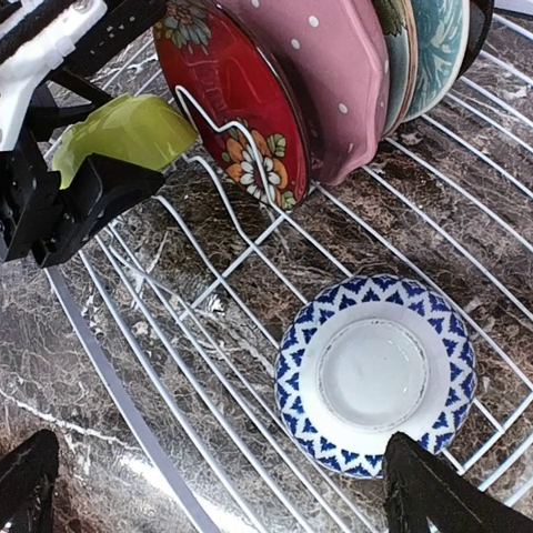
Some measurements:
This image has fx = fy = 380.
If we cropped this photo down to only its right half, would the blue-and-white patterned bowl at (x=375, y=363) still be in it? yes
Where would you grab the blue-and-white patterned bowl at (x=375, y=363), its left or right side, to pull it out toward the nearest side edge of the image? right
